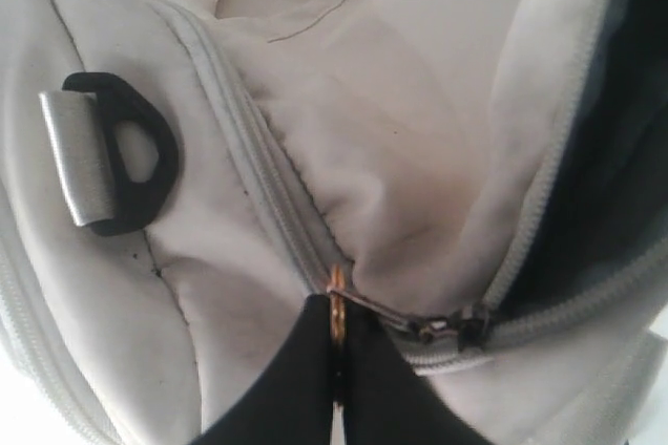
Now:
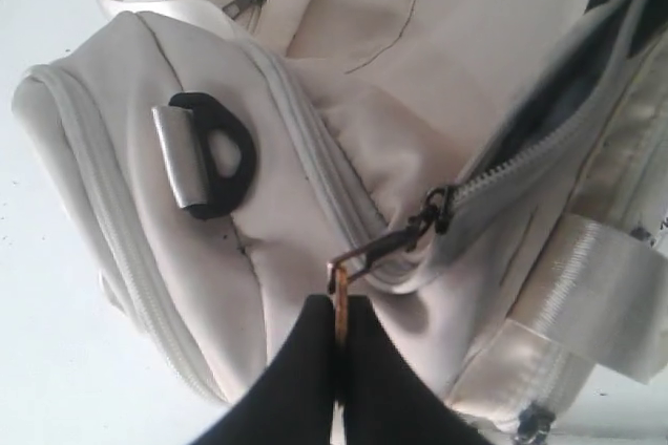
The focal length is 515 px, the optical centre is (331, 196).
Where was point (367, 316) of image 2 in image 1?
on the gripper
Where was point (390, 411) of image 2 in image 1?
on the gripper
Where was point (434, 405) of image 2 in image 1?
on the gripper
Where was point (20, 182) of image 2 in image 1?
out of view
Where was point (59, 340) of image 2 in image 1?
out of view
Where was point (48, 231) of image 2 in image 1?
out of view
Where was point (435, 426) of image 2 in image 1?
on the gripper
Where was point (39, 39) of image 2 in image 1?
out of view
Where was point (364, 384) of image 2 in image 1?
on the gripper
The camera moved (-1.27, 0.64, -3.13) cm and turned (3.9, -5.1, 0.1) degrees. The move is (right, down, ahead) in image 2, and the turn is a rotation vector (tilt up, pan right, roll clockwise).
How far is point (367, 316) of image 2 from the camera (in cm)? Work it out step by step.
Match in image 1: it moves with the camera, so can't triangulate
Estimated depth ~ 10.4 cm
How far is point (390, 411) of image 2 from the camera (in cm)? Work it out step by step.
Match in image 1: it moves with the camera, so can't triangulate
Estimated depth ~ 7.3 cm
